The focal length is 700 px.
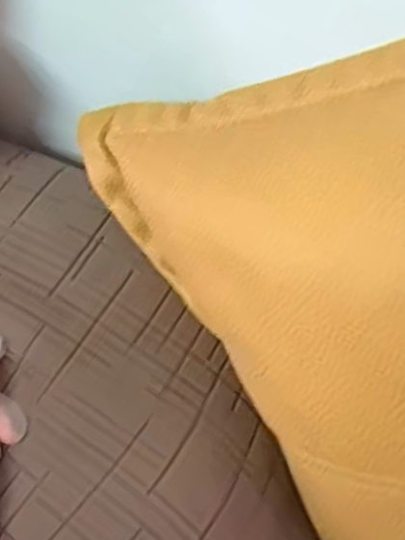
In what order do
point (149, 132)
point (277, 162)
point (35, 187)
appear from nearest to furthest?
point (277, 162), point (149, 132), point (35, 187)

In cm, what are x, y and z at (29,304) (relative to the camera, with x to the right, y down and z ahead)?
(-10.4, 2.1, 41.3)

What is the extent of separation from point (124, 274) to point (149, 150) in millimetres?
84

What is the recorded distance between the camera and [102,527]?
0.39 metres

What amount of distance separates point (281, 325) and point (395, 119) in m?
0.10

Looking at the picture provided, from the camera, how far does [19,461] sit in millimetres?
400

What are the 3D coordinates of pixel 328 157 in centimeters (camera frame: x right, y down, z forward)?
(5.6, -5.1, 31.7)

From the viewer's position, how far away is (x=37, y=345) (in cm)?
40.5

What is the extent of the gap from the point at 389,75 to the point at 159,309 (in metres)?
0.19

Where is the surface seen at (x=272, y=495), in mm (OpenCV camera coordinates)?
(40, 134, 443)

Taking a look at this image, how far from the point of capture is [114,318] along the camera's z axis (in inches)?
16.62

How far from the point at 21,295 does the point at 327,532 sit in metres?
0.22

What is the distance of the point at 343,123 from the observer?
32.4cm

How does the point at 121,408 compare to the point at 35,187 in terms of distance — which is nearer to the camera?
the point at 121,408

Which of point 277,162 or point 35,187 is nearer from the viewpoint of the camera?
point 277,162

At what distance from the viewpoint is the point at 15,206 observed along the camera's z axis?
1.465 ft

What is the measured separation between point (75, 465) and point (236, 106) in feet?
0.71

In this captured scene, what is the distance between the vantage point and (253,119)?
0.36 metres

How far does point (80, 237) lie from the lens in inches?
17.36

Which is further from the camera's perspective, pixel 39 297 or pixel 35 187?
pixel 35 187

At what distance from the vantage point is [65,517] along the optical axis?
0.39 m

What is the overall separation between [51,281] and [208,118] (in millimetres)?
138

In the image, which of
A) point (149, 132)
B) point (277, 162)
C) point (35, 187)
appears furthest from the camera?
point (35, 187)
